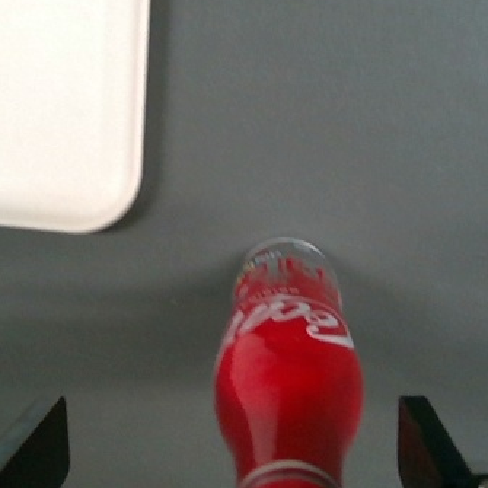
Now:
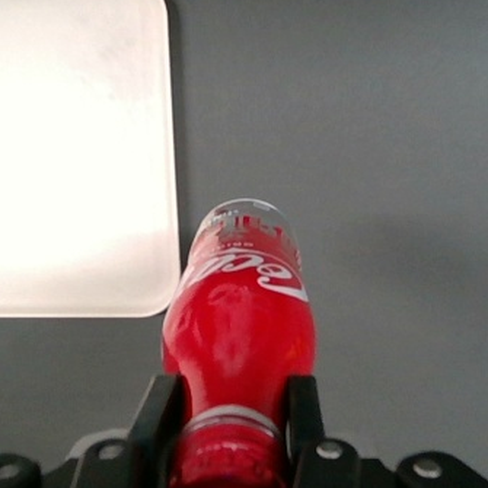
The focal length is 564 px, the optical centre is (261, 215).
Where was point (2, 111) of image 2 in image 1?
out of view
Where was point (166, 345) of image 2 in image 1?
moved
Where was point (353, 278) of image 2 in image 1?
[416, 206]
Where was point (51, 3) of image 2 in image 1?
out of view
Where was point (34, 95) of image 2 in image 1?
out of view
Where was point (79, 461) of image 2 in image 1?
on the gripper
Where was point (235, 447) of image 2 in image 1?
moved
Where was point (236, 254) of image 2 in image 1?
moved
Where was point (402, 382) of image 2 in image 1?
[463, 368]
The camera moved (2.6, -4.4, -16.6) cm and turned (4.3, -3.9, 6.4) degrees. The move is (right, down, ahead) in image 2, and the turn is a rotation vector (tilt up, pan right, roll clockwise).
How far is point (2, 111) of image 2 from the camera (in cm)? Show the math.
Match in image 1: out of view, so can't triangulate
Depth ≈ 44.3 cm
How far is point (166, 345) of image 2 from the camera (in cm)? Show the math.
Match in image 1: it moved, so can't triangulate
Depth ≈ 16.9 cm
